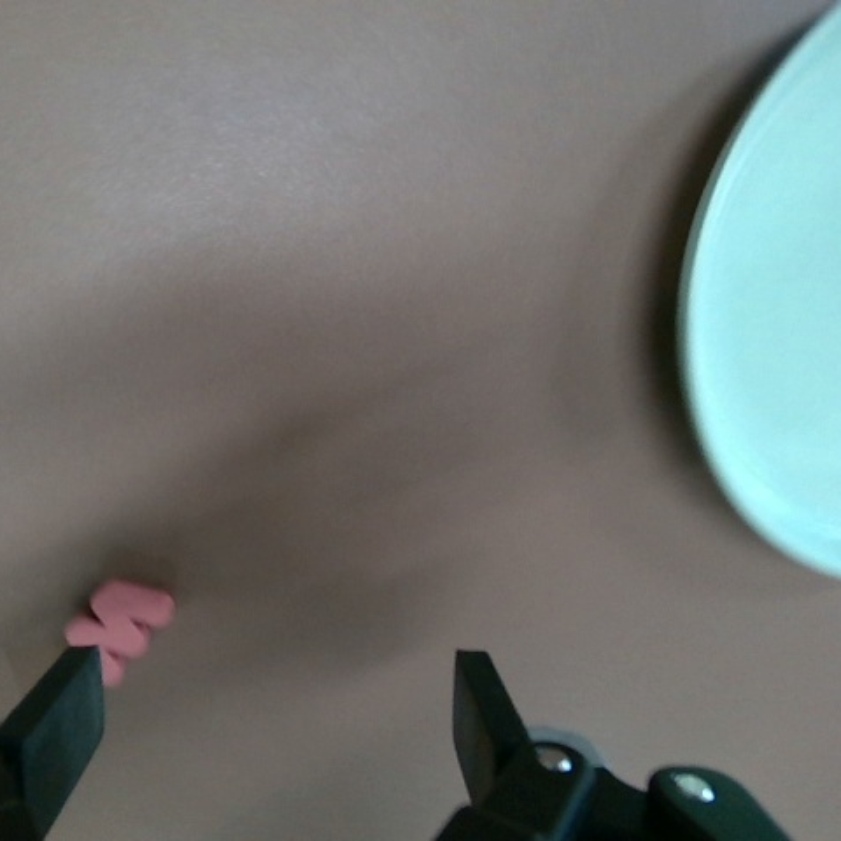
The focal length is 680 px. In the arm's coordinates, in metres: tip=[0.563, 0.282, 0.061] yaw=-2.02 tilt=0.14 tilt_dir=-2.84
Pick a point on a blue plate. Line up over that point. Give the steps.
Blue plate: pixel (785, 261)
Where the gripper would land: (275, 554)
Offset right in the picture ≈ 0.168 m
Offset up in the picture ≈ 0.096 m
Picture right, in the arm's axes = (cos(yaw), sin(yaw)) = (cos(-2.02), sin(-2.02)) = (-0.434, -0.901)
Picture up, in the arm's axes = (-sin(yaw), cos(yaw)) = (0.901, -0.434)
Move = offset right * picture right + offset up * picture up = 0.168 * (-0.434, -0.901) + 0.096 * (0.901, -0.434) = (0.014, -0.193) m
Target = tip + move = (0.563, 0.282) + (0.014, -0.193) = (0.577, 0.089) m
Length of the move = sqrt(0.014^2 + (-0.193)^2) = 0.194 m
Already lined up (within 0.02 m)? 0.194 >= 0.02, so no
